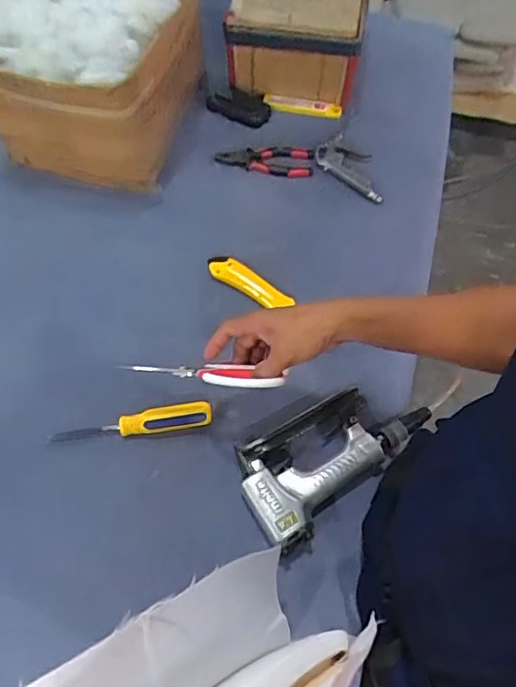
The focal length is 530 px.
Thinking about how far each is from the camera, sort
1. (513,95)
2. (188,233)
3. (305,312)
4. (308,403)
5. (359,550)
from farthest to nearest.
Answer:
(513,95) → (188,233) → (308,403) → (359,550) → (305,312)

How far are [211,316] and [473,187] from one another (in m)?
1.23

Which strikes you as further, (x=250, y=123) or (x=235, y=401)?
(x=250, y=123)

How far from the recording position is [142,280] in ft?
2.54

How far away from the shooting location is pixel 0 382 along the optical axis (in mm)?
730

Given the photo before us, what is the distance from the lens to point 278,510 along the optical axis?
1.968ft

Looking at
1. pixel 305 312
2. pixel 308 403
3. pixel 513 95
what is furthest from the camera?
pixel 513 95

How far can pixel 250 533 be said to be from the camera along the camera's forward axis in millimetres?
849

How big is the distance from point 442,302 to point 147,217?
468 mm

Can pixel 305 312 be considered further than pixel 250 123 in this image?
No

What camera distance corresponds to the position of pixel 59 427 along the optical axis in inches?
29.75

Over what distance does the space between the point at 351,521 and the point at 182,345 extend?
32.9 cm

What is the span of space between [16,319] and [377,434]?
0.51m

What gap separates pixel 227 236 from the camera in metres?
0.81

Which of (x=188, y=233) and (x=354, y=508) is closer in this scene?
(x=354, y=508)

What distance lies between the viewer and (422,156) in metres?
0.90

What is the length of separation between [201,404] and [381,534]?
25.9 centimetres

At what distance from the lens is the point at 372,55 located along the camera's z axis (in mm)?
834

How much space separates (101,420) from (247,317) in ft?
1.04

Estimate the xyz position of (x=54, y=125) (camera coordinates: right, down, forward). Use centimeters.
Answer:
(-28.0, -30.0, 73.5)

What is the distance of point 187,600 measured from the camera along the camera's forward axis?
38.2cm

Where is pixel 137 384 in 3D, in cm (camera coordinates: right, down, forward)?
(-17.2, 5.8, 76.1)

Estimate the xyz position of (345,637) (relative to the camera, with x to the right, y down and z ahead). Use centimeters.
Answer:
(7.8, 26.0, 47.2)
